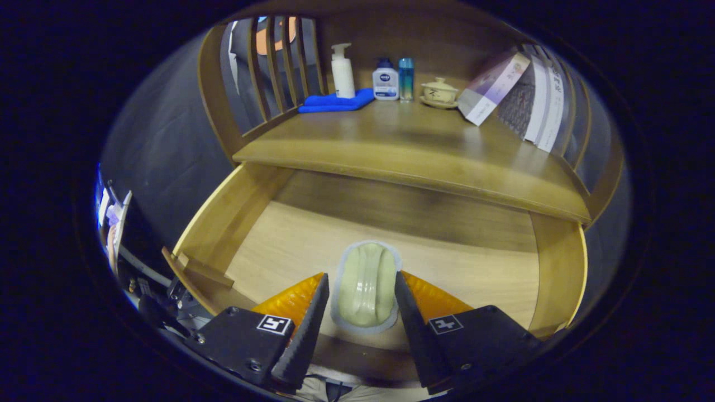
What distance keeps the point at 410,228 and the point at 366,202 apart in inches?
3.30

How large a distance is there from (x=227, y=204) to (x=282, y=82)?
30.2 centimetres

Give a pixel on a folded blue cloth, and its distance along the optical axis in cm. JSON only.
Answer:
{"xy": [335, 101], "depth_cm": 30.0}

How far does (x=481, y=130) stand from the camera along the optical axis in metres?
0.227

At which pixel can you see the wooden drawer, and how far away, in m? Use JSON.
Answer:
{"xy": [224, 218], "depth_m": 0.202}

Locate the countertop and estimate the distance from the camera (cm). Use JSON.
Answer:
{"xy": [391, 146], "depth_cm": 18.8}

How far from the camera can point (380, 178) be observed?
16.0cm

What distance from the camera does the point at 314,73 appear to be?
334 mm

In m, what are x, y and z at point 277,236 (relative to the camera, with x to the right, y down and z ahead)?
(-0.130, 0.058, 0.248)

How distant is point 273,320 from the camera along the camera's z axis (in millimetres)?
62

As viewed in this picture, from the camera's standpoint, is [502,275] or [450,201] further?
[450,201]

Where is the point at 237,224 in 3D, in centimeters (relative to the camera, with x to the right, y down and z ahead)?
(-19.6, 3.8, 22.8)

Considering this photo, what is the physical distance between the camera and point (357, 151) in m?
0.185

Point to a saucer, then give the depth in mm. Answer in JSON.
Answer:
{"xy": [441, 105], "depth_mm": 295}

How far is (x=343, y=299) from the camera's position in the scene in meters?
0.157

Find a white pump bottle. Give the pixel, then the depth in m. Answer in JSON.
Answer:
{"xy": [342, 70], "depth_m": 0.280}

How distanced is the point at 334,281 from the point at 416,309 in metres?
0.135

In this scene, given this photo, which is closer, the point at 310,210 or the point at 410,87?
the point at 310,210

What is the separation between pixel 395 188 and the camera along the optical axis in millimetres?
296

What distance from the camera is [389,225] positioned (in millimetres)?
248

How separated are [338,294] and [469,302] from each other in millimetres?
159
